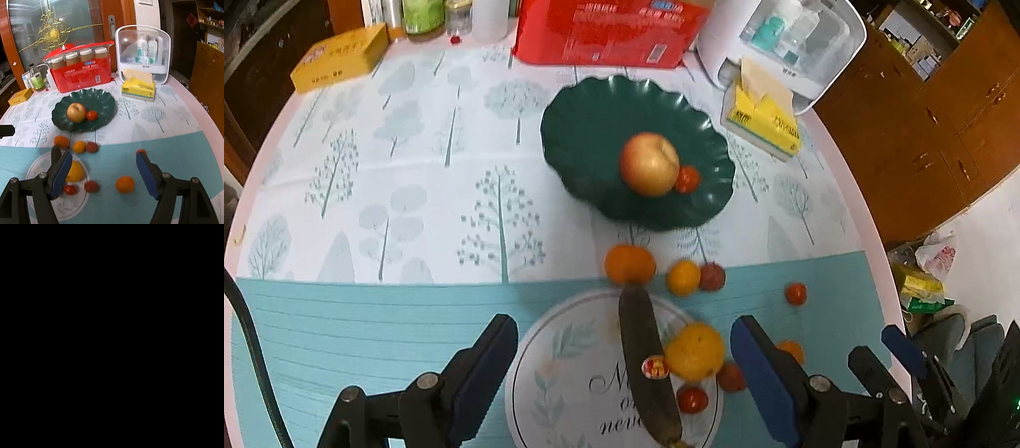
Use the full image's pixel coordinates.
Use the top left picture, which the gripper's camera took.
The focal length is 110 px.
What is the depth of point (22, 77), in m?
0.579
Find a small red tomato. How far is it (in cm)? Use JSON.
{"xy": [92, 115], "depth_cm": 35.1}
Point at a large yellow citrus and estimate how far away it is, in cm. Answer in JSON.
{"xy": [75, 171], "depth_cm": 21.8}
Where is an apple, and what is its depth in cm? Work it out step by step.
Location: (76, 112)
Endpoints: (75, 123), (77, 102)
Apparent size = √((77 - 75)² + (123 - 102)²) = 21 px
Real size ≈ 6.6 cm
Distance from the camera = focal length · real size / apparent size = 110 · 6.6 / 21 = 34.6 cm
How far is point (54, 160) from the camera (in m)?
0.245
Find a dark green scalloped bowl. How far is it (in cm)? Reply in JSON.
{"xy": [103, 100], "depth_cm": 43.1}
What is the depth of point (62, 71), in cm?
43.4
